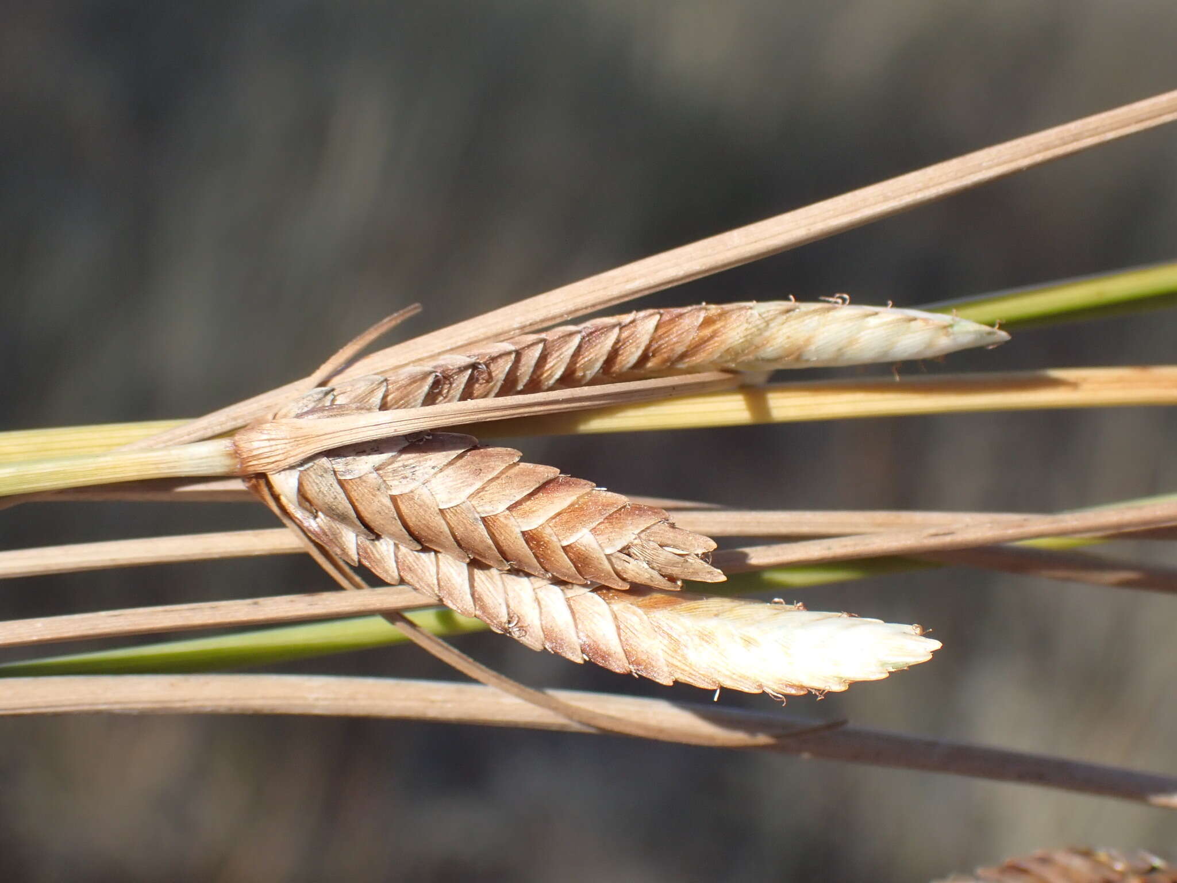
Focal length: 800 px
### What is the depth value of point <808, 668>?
1.5 cm

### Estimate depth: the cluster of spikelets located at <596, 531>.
1.5 cm

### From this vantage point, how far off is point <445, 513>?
1.6 cm

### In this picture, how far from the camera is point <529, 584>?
1.7 cm

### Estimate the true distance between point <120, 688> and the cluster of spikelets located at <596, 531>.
1.2 cm

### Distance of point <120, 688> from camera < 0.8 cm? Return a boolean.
False

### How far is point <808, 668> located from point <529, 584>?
0.6 cm

